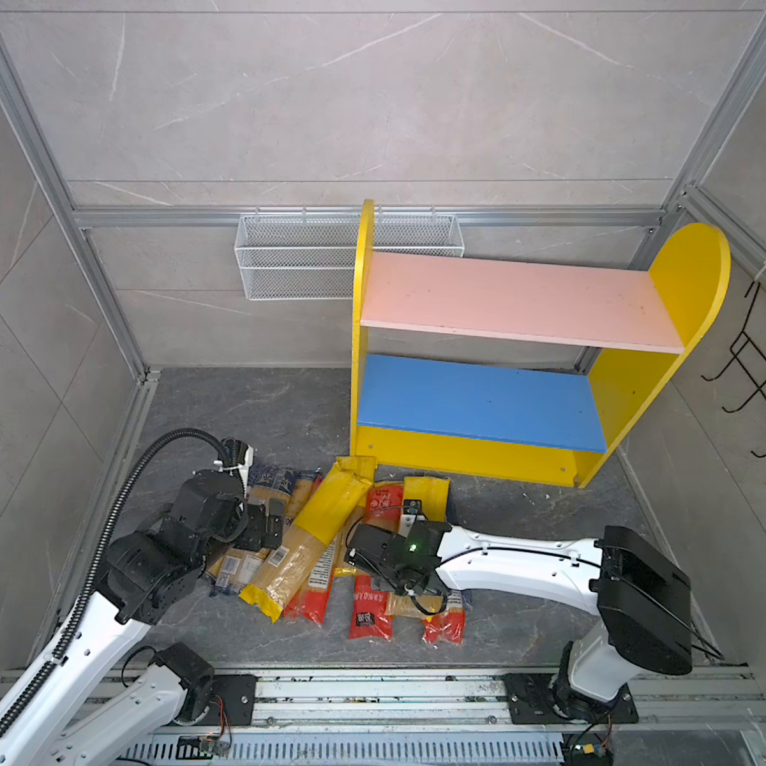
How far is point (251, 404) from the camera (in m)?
1.157
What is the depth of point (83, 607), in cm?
44.3
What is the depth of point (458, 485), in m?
1.010
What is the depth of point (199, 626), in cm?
82.6
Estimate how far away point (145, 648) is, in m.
0.759
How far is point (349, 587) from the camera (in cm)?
87.1
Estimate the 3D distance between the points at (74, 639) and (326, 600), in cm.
47.5
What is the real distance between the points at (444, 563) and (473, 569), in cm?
3.3
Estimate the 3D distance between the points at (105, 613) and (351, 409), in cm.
56.1
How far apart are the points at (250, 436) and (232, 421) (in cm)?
6.5
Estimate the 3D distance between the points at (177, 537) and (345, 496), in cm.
44.3
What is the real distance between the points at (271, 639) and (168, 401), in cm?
63.3
